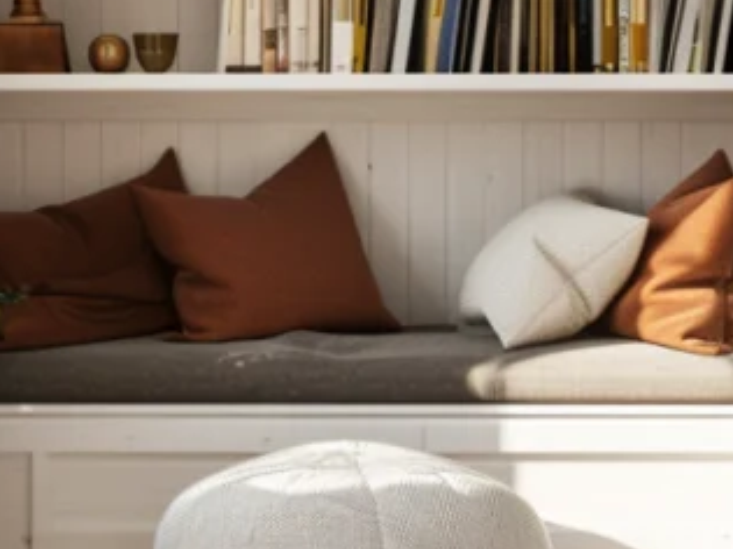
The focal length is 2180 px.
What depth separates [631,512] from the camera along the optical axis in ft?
13.0

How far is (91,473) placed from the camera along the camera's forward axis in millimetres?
3995

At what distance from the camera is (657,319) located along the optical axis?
4058mm

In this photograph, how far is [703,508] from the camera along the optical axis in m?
3.96

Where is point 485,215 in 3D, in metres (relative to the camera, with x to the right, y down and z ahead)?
(0.25, -0.12, 4.53)

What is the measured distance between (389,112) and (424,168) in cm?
14

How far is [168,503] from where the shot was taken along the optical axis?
13.0 ft

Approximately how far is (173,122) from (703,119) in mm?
1104

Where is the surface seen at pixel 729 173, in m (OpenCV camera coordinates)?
(0.71, -0.20, 4.24)

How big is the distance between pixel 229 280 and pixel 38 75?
0.53 meters

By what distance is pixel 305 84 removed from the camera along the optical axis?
408 cm

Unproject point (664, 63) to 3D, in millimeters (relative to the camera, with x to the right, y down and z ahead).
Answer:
(580, -410, 4210)

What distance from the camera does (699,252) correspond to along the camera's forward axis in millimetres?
4044

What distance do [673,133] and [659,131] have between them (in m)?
0.03

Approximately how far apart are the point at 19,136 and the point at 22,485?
2.84 ft

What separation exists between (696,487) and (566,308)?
413 mm

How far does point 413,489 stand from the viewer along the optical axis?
3450 millimetres

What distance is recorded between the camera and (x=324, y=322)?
4.28 m
